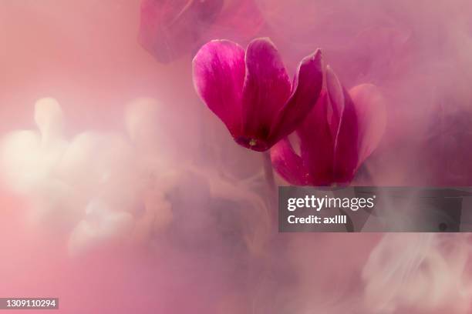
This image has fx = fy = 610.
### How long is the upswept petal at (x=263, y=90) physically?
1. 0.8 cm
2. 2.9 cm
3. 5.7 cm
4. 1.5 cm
2

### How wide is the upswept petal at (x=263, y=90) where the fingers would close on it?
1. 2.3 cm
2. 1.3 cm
2

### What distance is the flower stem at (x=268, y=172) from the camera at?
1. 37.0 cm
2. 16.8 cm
2

